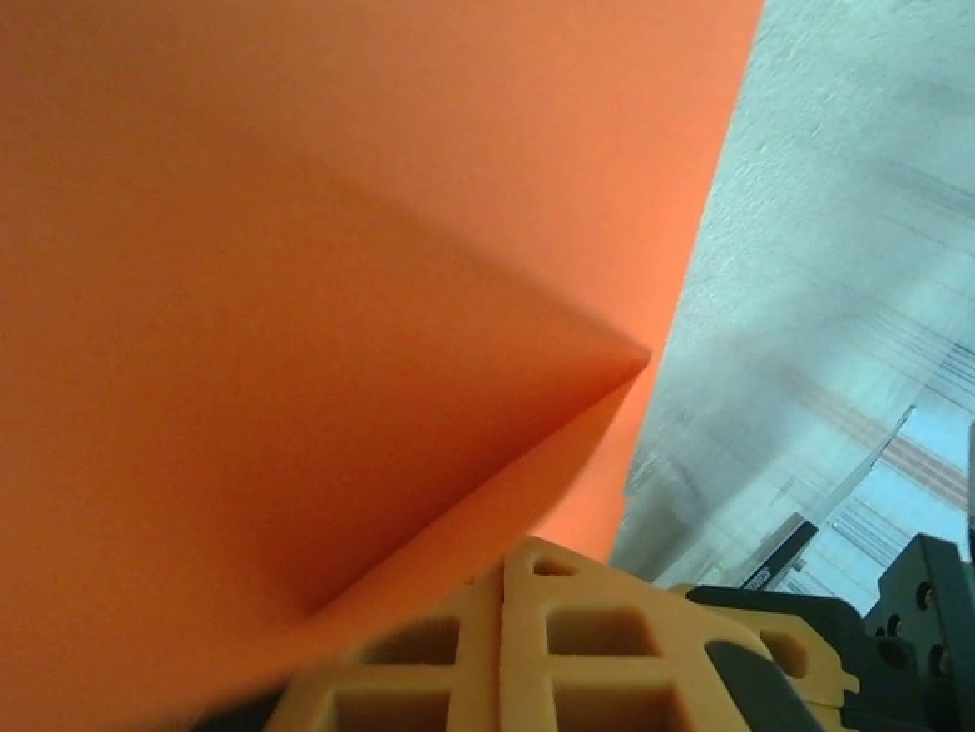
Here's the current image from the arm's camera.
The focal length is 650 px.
For the orange sheet near (333, 212), give the up-or-down offset from the gripper's boresight in the wrist image.
1: down 6.0 centimetres
2: up 6.0 centimetres
2
If you want to line up with the orange sheet near (333, 212), is it a left or a right move?
1: right
2: left
2
